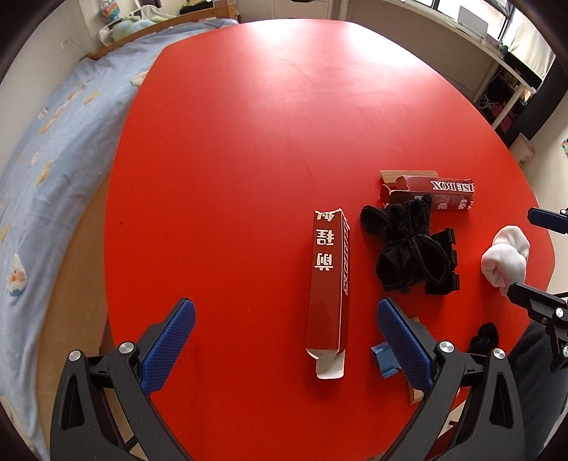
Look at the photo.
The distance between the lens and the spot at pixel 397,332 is 8.4 centimetres.
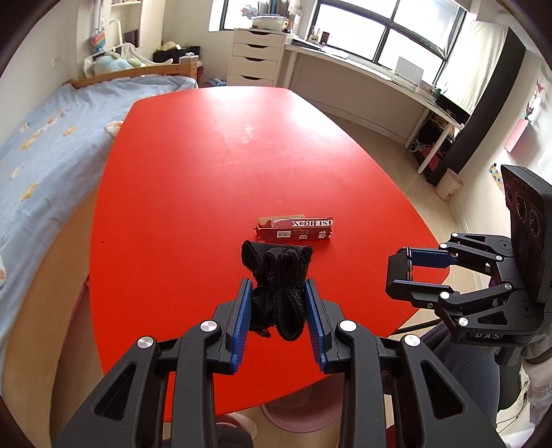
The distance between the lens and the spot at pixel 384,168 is 140.3 centimetres.
